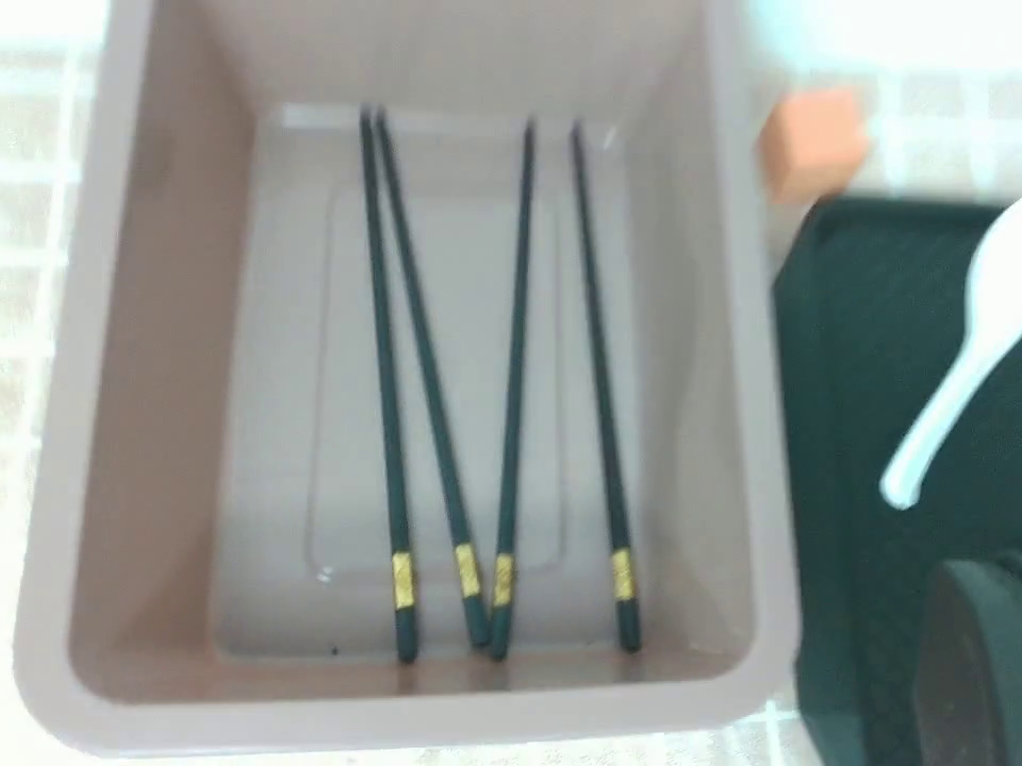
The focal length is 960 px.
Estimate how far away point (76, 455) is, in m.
0.28
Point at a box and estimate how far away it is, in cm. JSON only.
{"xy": [203, 613], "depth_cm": 34.9}
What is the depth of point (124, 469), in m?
0.30
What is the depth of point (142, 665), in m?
0.30
